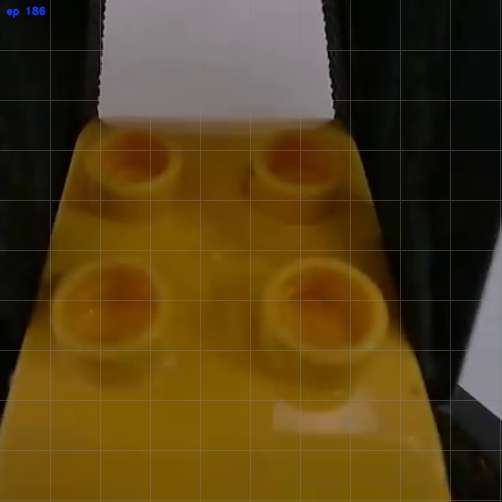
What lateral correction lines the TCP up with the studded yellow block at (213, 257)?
right: 0.1cm

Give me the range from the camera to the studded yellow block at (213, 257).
about 5.0cm

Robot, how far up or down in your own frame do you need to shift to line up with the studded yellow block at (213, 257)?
up: 4.4cm

